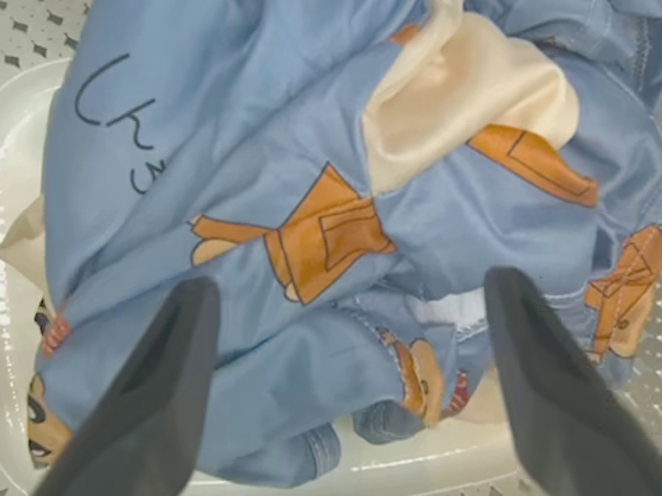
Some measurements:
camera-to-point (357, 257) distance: 15.5 cm.
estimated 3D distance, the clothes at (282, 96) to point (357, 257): 3.9 cm.
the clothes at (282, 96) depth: 14.3 cm.
